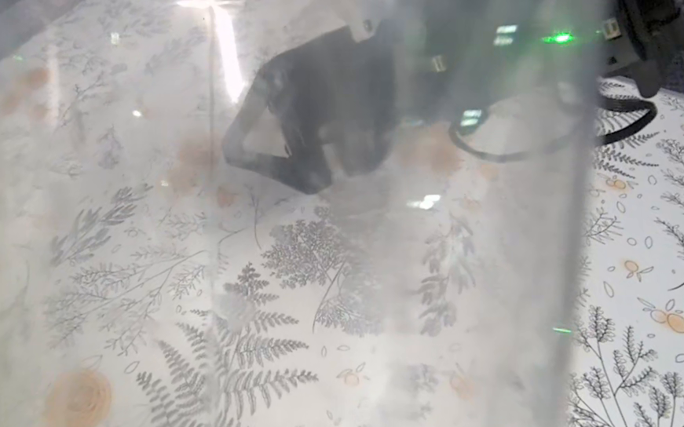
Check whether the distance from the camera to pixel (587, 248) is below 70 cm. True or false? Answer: True.
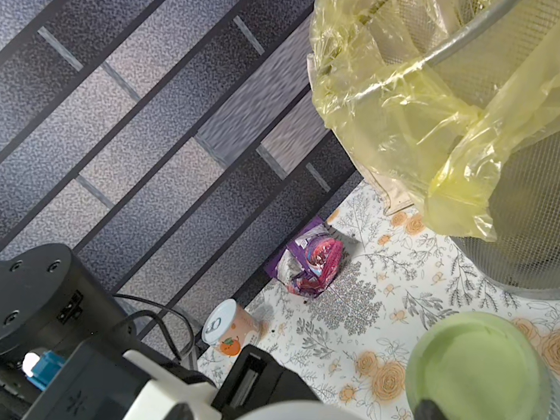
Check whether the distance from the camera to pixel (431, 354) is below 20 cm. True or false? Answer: False.
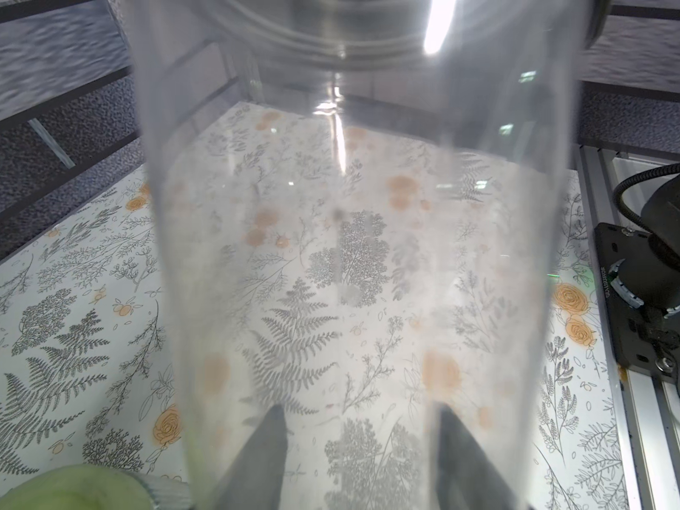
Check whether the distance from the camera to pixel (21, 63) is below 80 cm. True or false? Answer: True.
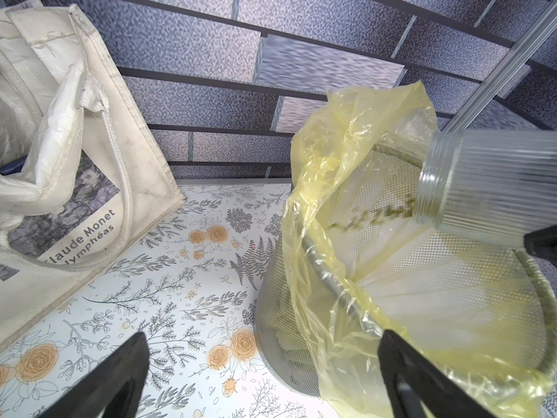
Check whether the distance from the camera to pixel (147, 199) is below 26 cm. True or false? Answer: False.
